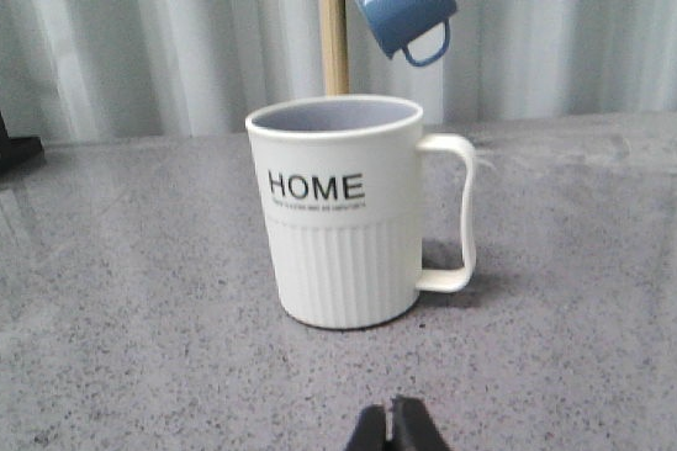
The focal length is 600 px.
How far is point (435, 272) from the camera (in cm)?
30.7
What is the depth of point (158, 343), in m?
0.290
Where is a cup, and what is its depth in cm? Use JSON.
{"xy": [349, 210], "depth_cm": 25.5}
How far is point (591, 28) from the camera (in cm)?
63.0
